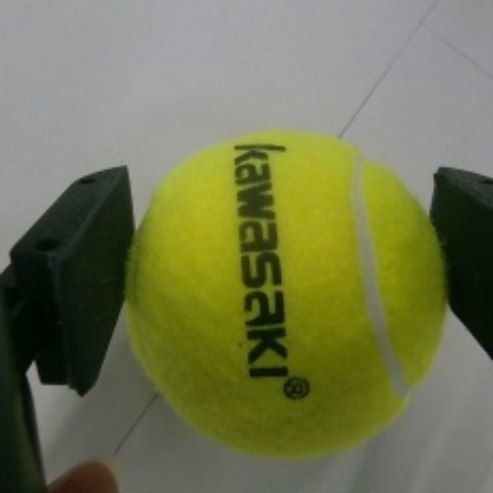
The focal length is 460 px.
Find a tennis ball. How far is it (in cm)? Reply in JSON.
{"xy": [286, 293], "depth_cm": 6.3}
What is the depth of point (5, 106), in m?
0.128
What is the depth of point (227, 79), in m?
0.143
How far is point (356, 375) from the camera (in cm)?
6.6
